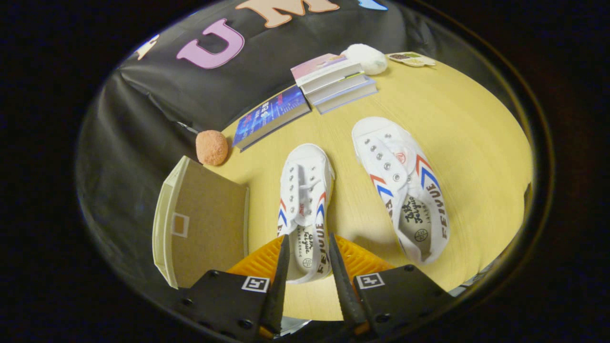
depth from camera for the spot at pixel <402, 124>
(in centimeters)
23.0 cm
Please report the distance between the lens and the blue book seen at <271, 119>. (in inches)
15.0 in
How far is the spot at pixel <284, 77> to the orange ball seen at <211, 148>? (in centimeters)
46.8 cm
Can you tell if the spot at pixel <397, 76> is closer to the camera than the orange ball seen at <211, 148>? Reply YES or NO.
YES
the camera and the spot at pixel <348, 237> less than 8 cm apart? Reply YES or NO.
NO
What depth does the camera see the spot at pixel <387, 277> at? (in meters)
0.061 m
